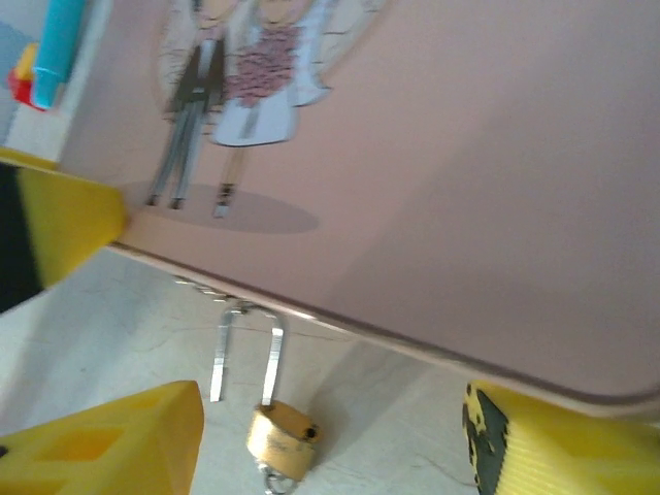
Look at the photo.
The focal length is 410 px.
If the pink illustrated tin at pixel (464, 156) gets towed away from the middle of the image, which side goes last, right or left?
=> Left.
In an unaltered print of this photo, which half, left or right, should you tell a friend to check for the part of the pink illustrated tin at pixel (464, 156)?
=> Right.
